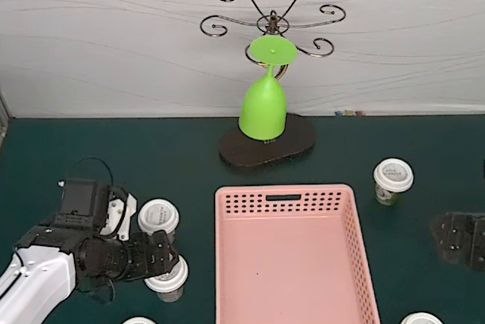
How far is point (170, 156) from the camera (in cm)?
116.8
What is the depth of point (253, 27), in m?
0.937
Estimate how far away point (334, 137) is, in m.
1.226
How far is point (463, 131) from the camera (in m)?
1.220
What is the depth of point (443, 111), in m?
1.261
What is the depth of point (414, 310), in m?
0.854
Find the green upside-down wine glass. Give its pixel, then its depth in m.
(262, 105), 0.924 m
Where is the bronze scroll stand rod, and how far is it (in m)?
(279, 28), 0.939 m
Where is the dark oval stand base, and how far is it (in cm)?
(238, 151), 117.0 cm
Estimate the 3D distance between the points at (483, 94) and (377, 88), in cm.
25.0
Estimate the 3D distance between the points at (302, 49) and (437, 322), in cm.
47.9
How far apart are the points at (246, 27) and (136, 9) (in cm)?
25.6
